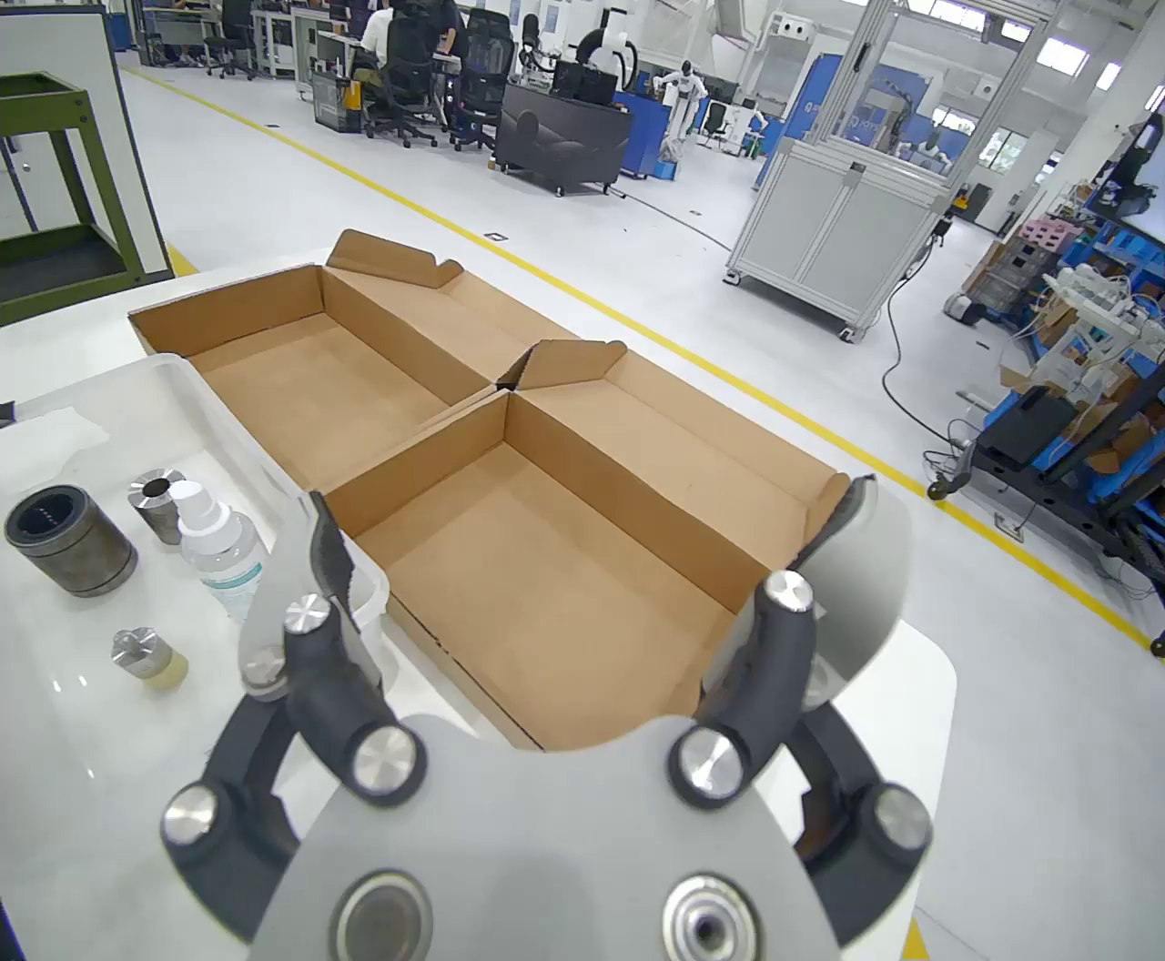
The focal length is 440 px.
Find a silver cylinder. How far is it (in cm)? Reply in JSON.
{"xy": [151, 499], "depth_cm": 31.0}
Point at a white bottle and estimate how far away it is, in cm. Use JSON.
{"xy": [224, 549], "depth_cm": 24.8}
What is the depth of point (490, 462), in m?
0.461
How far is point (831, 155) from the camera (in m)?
2.363
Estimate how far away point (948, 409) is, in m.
2.352
